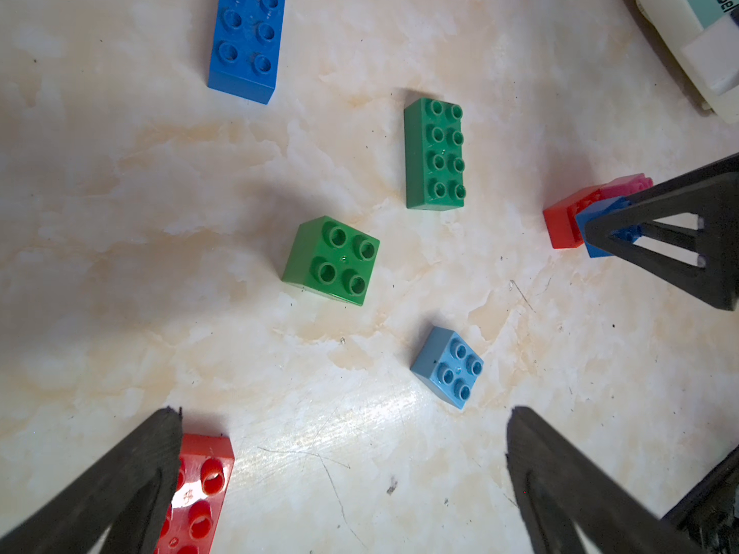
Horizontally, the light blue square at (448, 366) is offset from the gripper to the right.
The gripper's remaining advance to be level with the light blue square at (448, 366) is 8.5 cm.
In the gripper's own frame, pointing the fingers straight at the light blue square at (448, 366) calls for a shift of 6.5 cm to the right and 6.5 cm down.
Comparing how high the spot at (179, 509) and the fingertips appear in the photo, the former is lower.
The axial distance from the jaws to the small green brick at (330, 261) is 7.0 cm.
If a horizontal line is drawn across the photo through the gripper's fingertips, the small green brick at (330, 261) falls above it.
